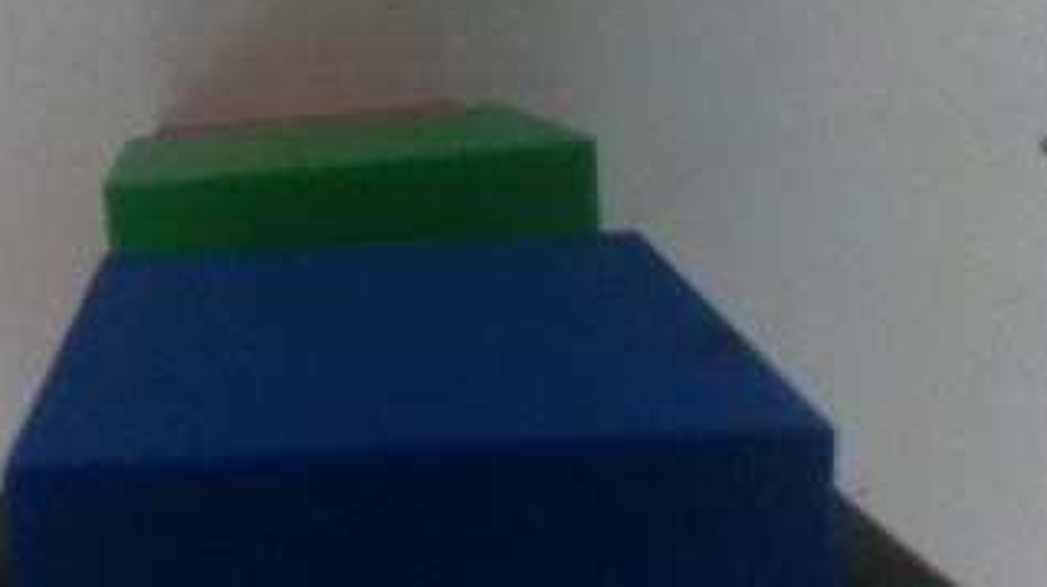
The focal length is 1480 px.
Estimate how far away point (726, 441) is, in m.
0.10
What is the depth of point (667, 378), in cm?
12.1
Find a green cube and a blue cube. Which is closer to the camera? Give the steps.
Green cube: at (444, 172), depth ≈ 20.2 cm
Blue cube: at (421, 503), depth ≈ 9.7 cm
Comparison: 9.7 < 20.2
Closer: blue cube
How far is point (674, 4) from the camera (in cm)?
24.4
